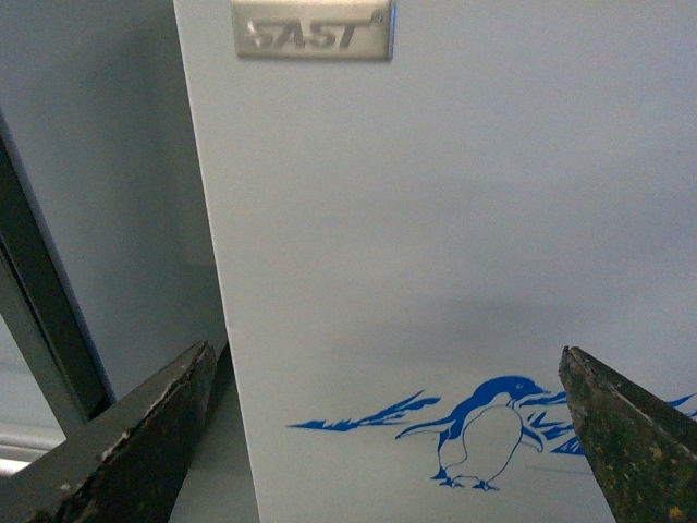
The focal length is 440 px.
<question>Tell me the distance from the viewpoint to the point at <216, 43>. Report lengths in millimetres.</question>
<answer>191 millimetres</answer>
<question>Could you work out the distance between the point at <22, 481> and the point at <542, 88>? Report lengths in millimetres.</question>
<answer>213 millimetres</answer>
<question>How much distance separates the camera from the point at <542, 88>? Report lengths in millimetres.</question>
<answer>189 millimetres</answer>
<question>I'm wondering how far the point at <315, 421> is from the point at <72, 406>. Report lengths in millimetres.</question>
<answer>324 millimetres</answer>
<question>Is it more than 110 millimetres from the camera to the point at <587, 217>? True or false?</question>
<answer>true</answer>
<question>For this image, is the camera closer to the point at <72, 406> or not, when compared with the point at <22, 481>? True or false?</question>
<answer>false</answer>
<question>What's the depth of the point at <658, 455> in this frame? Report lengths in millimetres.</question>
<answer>72 millimetres</answer>
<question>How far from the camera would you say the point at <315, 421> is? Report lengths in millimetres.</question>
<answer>313 millimetres</answer>
